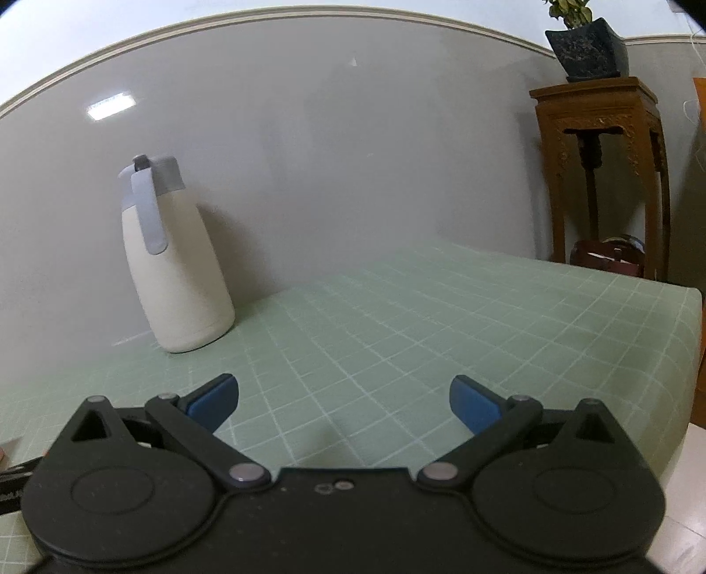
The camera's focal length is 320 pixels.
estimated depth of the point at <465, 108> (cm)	63.5
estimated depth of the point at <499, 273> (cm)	40.3
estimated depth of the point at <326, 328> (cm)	38.2
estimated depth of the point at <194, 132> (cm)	44.8
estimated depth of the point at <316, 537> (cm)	4.1
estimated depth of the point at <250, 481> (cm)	5.3
